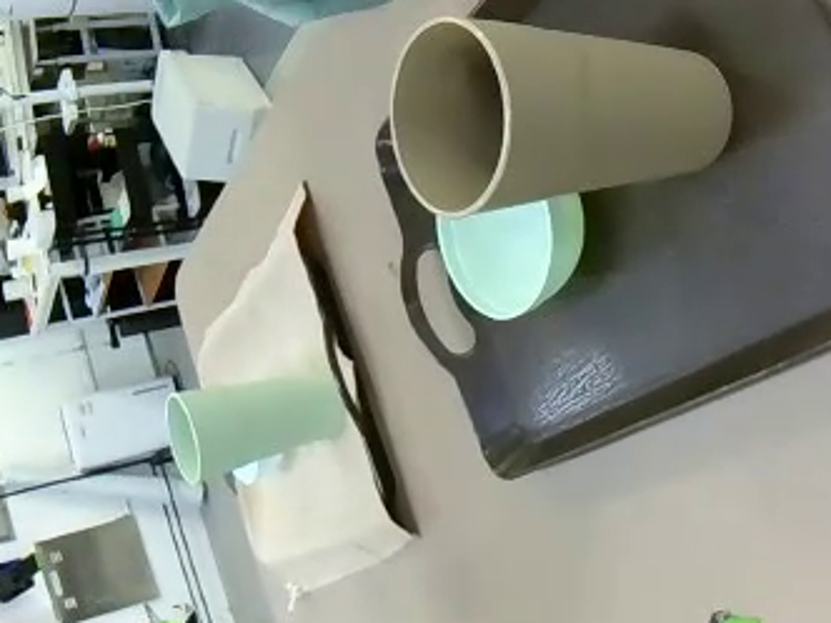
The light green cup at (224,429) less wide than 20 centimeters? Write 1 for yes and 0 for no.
1
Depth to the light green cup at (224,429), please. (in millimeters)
It's roughly 783 millimeters from the lens.
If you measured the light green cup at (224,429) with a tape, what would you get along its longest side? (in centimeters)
Roughly 16 centimeters.
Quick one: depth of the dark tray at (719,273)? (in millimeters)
I'd say 471 millimeters.
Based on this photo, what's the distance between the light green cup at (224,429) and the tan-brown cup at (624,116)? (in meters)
Roughly 0.51 meters in a straight line.
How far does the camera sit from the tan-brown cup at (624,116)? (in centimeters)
38 centimeters.
